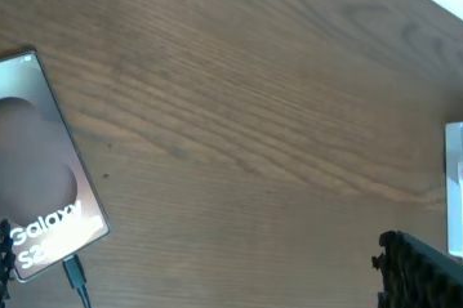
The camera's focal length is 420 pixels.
The side-to-side move that centers the gripper on the phone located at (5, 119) is 6.0 inches left.
In camera coordinates, the phone has a depth of 12.6 inches.
